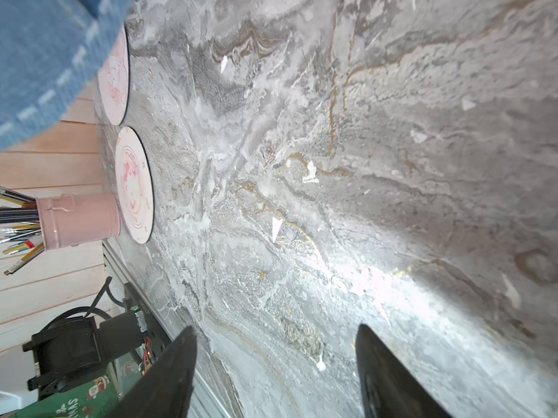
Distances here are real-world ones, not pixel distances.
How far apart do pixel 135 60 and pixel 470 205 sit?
400 millimetres

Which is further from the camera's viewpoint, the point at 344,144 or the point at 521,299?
the point at 344,144

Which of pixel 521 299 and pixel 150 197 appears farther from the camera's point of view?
pixel 150 197

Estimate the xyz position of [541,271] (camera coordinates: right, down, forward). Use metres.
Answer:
(0.097, 0.022, 0.086)

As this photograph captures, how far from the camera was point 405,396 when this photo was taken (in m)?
0.062

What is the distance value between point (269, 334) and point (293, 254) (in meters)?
0.079

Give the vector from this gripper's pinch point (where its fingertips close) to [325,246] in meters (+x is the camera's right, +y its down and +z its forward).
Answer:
(0.029, -0.027, 0.054)

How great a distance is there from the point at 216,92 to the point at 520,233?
21.5 cm

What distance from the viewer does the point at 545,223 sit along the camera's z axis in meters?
0.084

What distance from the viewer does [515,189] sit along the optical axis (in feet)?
0.287

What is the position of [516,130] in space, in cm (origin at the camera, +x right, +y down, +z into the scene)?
(8.7, -2.7, 8.5)

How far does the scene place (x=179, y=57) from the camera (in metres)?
0.239

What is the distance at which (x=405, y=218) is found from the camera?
116 millimetres

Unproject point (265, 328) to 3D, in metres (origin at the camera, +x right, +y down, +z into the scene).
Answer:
(-0.012, 0.097, 0.205)

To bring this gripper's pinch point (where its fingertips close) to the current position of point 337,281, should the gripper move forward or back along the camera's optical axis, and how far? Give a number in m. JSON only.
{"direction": "forward", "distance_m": 0.052}

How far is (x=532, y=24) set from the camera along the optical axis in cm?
7.9

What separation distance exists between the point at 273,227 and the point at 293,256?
26 millimetres

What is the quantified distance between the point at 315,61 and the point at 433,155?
82 mm

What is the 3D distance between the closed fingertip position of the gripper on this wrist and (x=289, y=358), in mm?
112

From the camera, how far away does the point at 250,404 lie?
0.239m

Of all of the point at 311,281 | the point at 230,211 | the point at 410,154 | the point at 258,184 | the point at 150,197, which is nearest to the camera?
the point at 410,154

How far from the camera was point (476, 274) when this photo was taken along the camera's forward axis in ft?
0.326

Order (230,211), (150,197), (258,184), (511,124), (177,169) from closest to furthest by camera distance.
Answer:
(511,124)
(258,184)
(230,211)
(177,169)
(150,197)

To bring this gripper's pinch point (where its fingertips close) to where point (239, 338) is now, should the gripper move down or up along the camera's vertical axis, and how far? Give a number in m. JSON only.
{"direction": "down", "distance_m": 0.071}

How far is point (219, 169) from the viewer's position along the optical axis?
0.717 ft

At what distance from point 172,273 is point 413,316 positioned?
1.014ft
